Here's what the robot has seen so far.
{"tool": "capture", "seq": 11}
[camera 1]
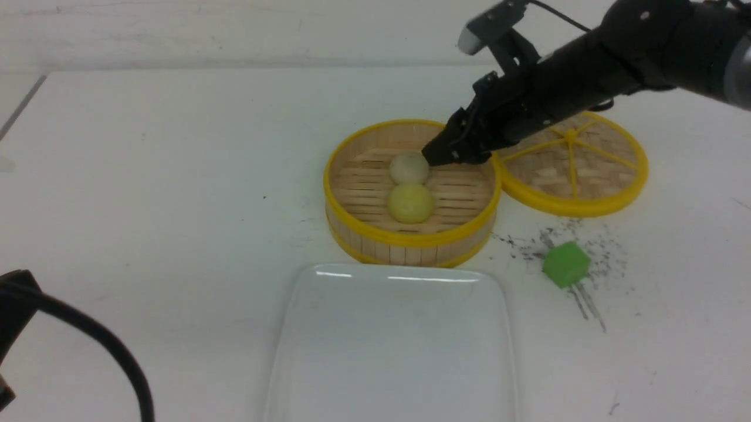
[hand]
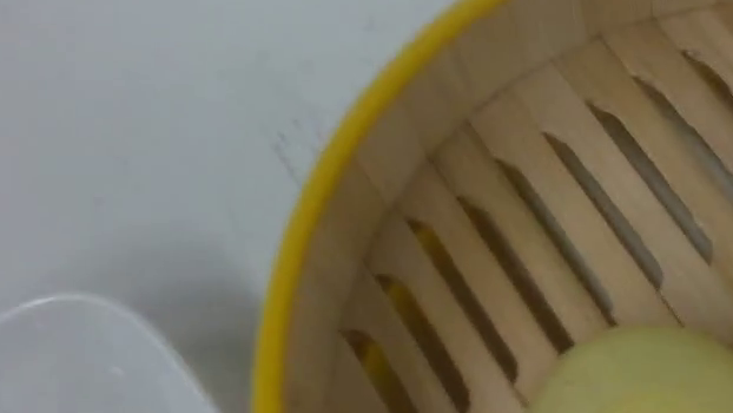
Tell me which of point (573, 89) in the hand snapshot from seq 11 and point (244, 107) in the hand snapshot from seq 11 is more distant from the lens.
point (244, 107) in the hand snapshot from seq 11
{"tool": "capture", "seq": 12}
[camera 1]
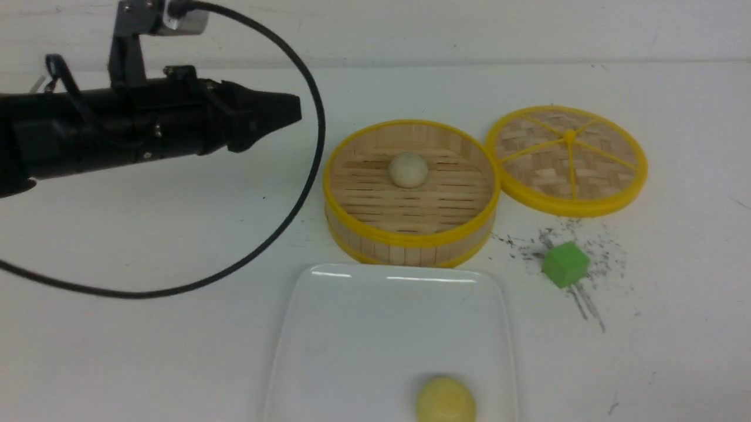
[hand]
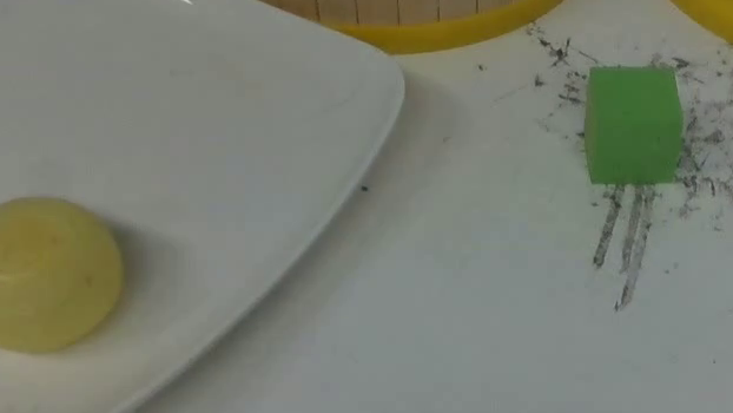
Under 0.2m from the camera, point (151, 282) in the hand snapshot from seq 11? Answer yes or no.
no
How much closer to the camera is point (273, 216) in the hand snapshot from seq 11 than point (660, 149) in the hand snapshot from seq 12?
0.092m
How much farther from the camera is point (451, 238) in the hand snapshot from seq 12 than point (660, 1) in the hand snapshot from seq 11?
0.124m
